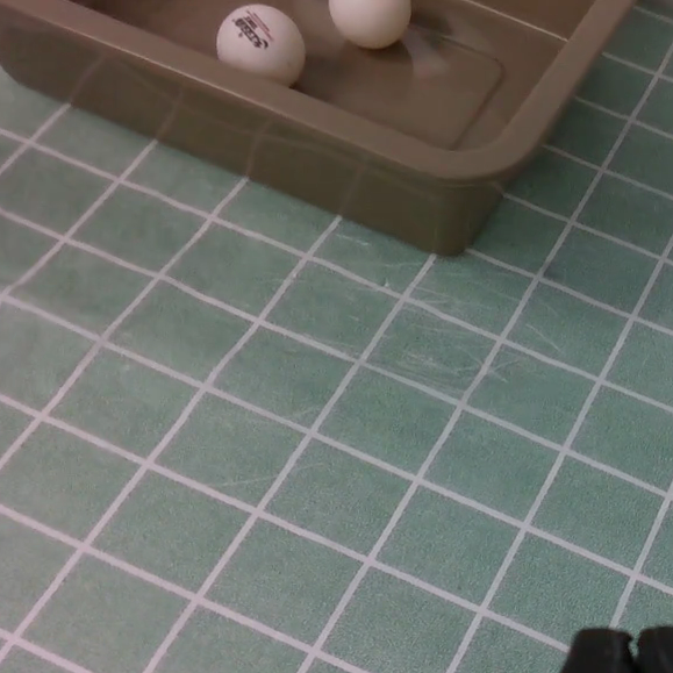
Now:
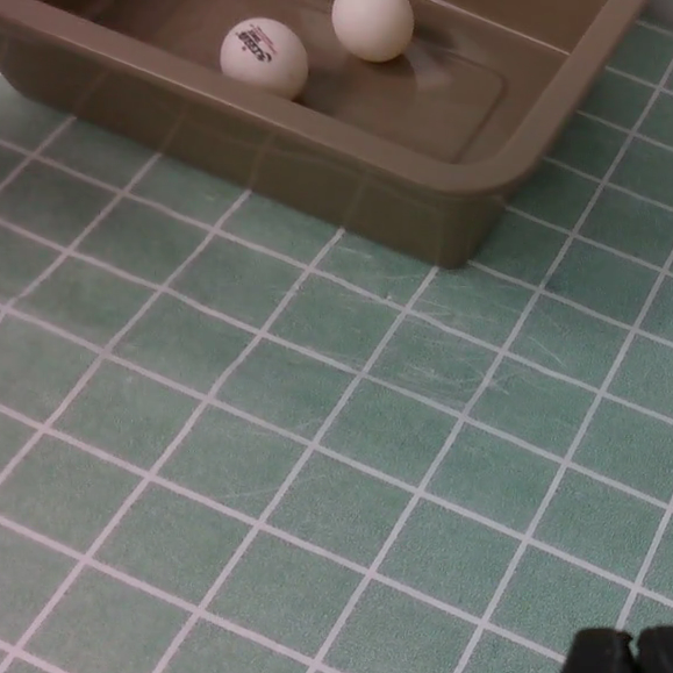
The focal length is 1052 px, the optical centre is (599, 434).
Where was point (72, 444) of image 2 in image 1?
[70, 432]
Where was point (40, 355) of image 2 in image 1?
[36, 342]
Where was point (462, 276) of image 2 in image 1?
[459, 263]
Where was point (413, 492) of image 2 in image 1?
[411, 479]
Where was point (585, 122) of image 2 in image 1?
[583, 109]
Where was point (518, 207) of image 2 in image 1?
[516, 194]
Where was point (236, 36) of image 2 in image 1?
[232, 22]
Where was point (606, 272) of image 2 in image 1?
[604, 260]
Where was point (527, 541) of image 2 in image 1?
[525, 528]
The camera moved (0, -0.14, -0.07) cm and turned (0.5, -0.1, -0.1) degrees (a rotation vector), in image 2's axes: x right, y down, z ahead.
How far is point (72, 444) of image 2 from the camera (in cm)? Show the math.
Match in image 1: (70, 432)
Lens distortion: small
Corrected for the turn = (70, 432) rotated by (-0.5, 0.1, 0.1) degrees = (72, 440)
Disparity in y = 440 - 444 = -4 px, too small to triangulate
Depth ≈ 41.7 cm
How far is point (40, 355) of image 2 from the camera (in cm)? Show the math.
Match in image 1: (36, 342)
Lens distortion: small
Corrected for the turn = (36, 342) rotated by (-0.5, 0.1, 0.1) degrees = (39, 350)
Disparity in y = 350 - 355 = -5 px, too small to triangulate
Depth ≈ 43.5 cm
